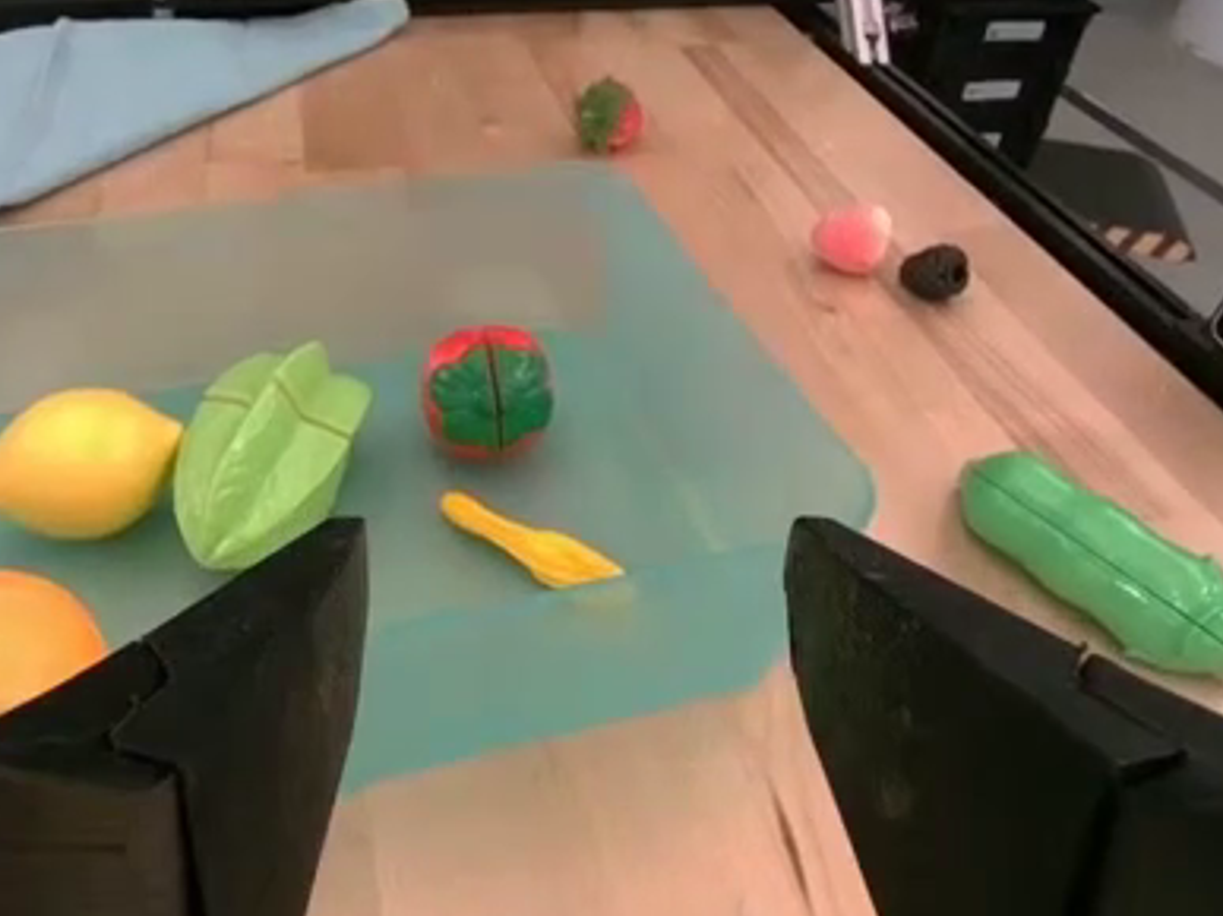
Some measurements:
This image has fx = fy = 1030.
1. With the wrist camera held in place, toward which side should the yellow lemon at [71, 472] be moved to centre it horizontally in the image?
Right
2. Is the yellow lemon too wide for a parallel gripper with a 11 cm stroke?
No
